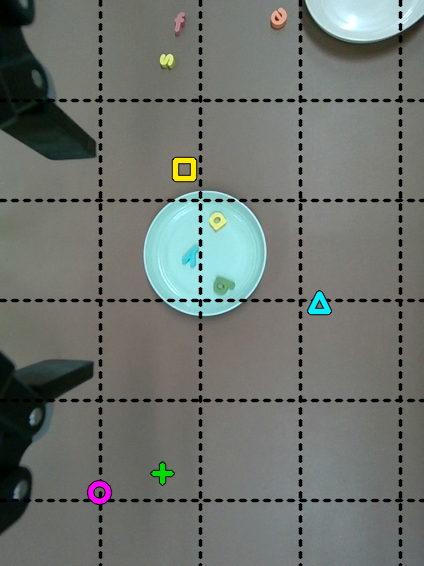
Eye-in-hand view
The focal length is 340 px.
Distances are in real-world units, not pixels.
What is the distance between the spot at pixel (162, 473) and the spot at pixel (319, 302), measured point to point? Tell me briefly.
Straight line: 38.1 cm.
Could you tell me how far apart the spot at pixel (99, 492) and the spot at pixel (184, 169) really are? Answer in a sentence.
I'd say 57.1 cm.
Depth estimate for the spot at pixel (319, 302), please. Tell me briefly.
52.9 cm or so.
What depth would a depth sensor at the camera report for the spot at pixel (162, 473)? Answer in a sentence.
I'd say 56.5 cm.
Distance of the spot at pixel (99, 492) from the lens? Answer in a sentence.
It's about 58.4 cm away.
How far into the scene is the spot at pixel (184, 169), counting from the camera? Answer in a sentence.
It's 57.7 cm away.
